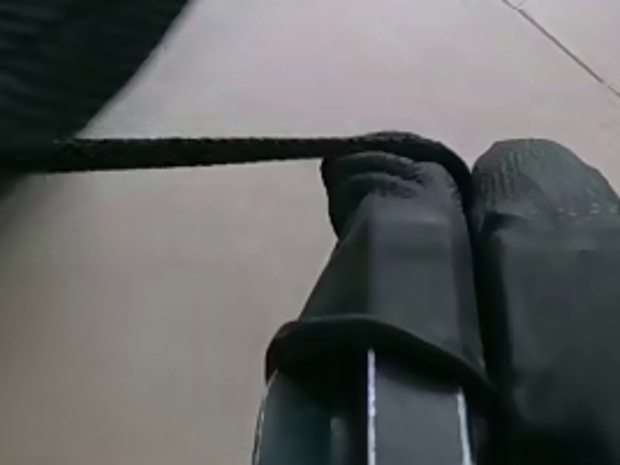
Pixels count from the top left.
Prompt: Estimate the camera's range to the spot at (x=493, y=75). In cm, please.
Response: Close to 24.5 cm.

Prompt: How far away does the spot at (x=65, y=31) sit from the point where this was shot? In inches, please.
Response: It's about 6.3 in away.

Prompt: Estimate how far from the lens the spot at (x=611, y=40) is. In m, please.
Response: That's 0.265 m.

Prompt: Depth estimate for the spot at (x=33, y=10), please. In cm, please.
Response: Maybe 15.3 cm.

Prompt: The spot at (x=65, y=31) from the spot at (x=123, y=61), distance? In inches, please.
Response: 0.7 in

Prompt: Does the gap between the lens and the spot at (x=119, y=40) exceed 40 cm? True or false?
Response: False.

